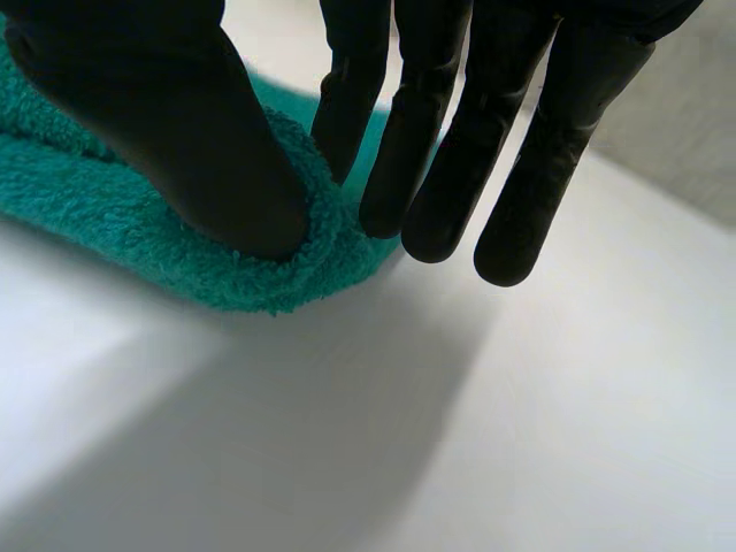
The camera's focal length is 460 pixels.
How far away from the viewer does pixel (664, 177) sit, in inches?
about 22.0 in
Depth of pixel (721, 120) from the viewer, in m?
about 0.512 m
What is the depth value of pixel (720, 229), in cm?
about 54.8 cm
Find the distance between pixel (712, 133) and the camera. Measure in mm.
about 521 mm
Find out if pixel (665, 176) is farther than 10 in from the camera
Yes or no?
yes
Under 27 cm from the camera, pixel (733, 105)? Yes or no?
no
